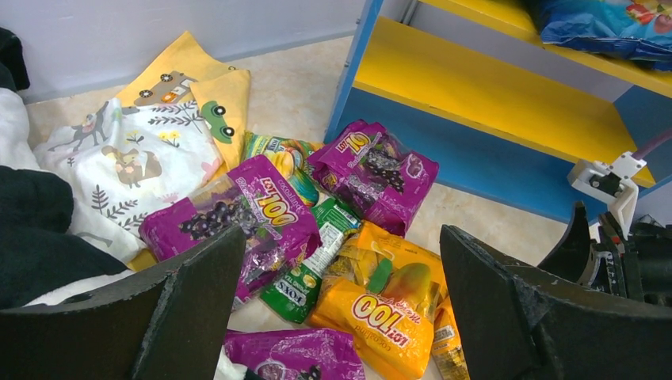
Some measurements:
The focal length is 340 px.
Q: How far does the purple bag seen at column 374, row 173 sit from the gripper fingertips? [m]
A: About 0.339 meters
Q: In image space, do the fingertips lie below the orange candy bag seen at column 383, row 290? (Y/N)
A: N
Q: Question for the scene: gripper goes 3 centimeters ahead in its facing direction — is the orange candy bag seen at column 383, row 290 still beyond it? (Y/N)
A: Y
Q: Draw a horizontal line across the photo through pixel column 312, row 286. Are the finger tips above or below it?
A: Above
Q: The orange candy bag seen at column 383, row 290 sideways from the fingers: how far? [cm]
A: 4.7 centimeters right
